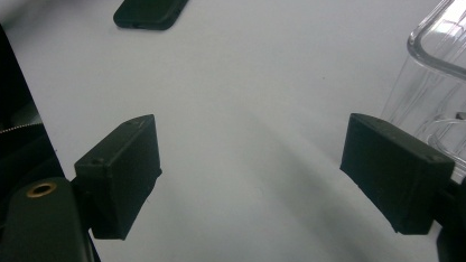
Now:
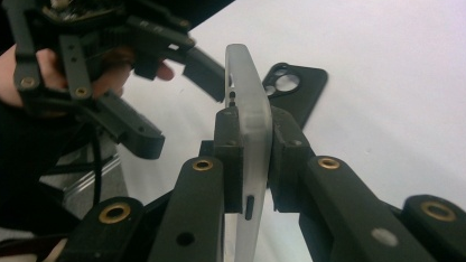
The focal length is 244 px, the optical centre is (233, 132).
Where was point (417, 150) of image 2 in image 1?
out of view
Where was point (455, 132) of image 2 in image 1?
out of view
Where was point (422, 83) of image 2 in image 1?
out of view
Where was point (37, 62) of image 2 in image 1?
out of view
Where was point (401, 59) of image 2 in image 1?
out of view
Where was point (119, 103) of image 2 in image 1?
moved
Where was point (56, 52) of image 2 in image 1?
out of view
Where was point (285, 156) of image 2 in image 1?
moved
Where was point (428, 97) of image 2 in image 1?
out of view
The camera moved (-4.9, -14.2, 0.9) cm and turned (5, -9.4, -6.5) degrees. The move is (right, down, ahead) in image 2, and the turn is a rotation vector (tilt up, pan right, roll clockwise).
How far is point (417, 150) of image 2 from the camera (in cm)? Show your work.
Same point in image 1: out of view, so can't triangulate
Estimated depth ≈ 21.8 cm
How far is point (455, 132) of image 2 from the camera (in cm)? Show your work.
Same point in image 1: out of view, so can't triangulate
Estimated depth ≈ 21.5 cm
